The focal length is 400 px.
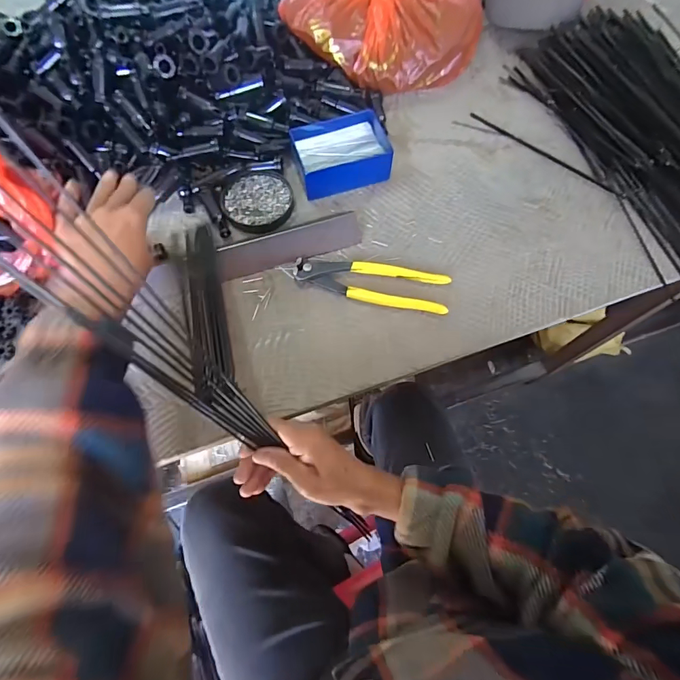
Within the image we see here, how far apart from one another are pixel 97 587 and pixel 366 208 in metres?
0.425

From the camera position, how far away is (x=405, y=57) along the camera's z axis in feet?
1.673

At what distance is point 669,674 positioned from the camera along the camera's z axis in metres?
0.244

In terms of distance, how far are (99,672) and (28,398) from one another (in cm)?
16.0

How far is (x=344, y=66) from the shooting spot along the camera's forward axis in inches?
20.36

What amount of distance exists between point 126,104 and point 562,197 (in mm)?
542

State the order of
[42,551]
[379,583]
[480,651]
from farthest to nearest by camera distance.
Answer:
[379,583], [480,651], [42,551]

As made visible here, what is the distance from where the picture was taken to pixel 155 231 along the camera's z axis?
0.467 metres

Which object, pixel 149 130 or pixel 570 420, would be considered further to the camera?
pixel 570 420

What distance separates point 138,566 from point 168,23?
22.44 inches

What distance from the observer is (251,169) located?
0.483 metres

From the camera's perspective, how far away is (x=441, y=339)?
41.4cm

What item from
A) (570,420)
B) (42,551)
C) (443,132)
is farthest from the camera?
(570,420)

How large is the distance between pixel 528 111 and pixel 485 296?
299 millimetres

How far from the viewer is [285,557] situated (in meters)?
0.558

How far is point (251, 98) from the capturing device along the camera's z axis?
0.492m

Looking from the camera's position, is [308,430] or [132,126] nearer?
[308,430]

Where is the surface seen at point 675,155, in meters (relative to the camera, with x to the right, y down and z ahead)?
(0.395, -0.220, 0.474)

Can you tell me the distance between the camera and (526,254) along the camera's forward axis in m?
0.456

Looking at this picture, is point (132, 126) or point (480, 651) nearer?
point (480, 651)

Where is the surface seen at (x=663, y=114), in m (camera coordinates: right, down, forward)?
(0.388, -0.273, 0.479)

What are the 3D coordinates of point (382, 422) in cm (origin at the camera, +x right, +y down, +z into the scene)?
(6.1, 11.7, 59.6)

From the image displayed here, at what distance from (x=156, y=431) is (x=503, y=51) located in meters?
0.710
